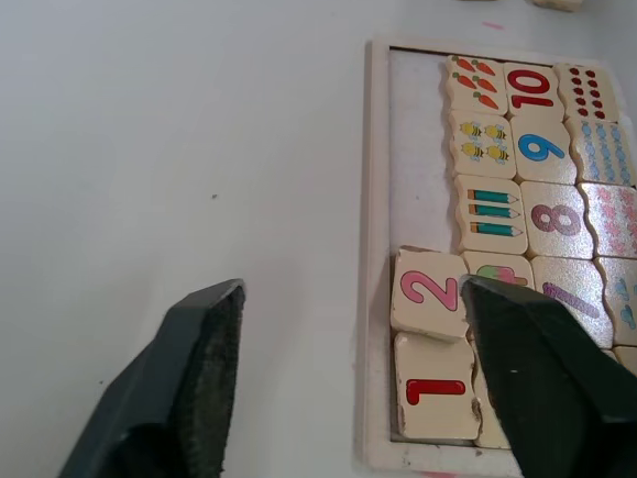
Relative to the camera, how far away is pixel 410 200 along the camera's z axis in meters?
0.18

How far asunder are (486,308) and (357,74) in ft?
0.52

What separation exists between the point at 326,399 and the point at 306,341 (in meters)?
0.02

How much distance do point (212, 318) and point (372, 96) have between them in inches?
6.38

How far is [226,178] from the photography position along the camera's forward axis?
17.9cm

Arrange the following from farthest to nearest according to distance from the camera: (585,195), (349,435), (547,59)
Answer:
(547,59) → (585,195) → (349,435)

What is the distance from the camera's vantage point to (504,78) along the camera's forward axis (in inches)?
8.45

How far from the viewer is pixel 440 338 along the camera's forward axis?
154 millimetres

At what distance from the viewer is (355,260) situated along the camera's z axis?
168 millimetres

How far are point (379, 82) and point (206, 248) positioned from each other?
116 millimetres

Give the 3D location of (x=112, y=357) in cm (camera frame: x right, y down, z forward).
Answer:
(-7.0, 4.0, 14.4)

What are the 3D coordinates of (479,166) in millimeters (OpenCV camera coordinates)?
(70, -32, 190)

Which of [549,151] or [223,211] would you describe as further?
[549,151]

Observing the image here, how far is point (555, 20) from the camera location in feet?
0.80

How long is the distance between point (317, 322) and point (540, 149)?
13.0 cm

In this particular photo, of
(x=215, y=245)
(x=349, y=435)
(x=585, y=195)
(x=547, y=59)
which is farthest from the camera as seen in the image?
(x=547, y=59)

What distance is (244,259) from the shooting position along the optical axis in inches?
6.46

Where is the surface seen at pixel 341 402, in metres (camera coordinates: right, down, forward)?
(0.008, 0.055, 0.145)

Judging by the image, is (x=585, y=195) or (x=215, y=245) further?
(x=585, y=195)

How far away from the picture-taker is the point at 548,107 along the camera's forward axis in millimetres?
209

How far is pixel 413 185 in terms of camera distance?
0.608 ft

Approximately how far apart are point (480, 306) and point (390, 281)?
7.8cm

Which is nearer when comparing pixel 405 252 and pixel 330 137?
pixel 405 252
